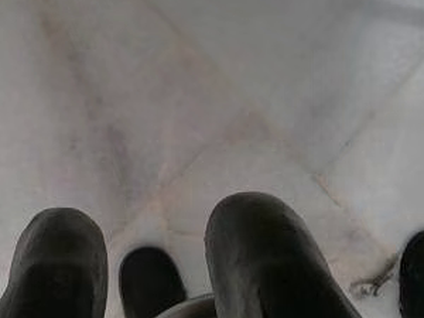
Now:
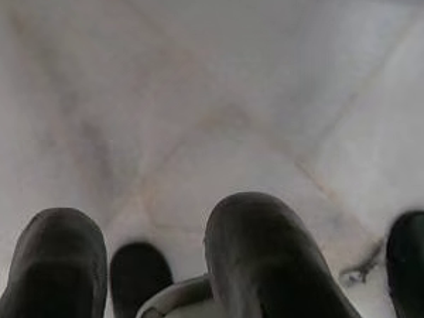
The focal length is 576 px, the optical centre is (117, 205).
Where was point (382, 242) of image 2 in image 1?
[396, 258]
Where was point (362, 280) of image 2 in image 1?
[373, 293]
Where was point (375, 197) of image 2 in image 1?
[390, 213]
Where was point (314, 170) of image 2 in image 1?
[331, 184]
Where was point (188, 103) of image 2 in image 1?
[210, 113]
